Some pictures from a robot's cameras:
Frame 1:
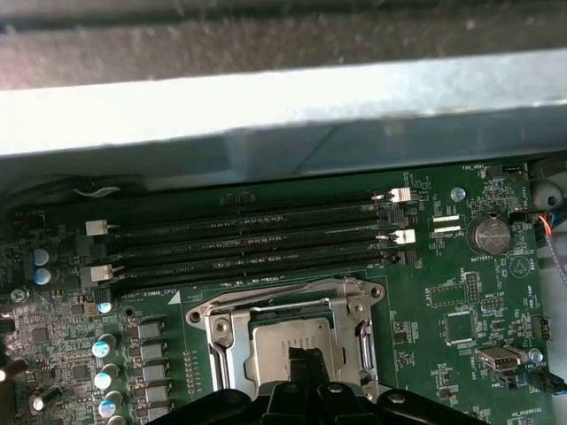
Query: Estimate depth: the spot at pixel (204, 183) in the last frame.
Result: It's roughly 17.7 cm from the lens.
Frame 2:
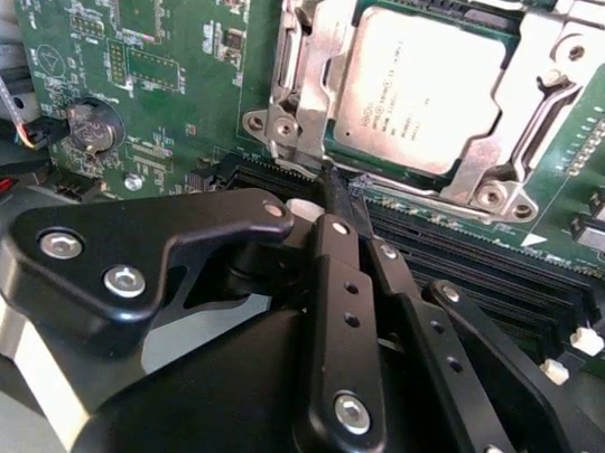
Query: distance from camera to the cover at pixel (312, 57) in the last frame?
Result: 12.8 cm from the camera.
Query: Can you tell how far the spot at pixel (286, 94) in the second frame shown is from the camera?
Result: About 13.9 cm.
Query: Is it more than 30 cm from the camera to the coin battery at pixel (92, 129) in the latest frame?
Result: no
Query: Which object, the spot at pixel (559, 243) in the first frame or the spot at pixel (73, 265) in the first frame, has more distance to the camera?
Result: The spot at pixel (559, 243) in the first frame is further.
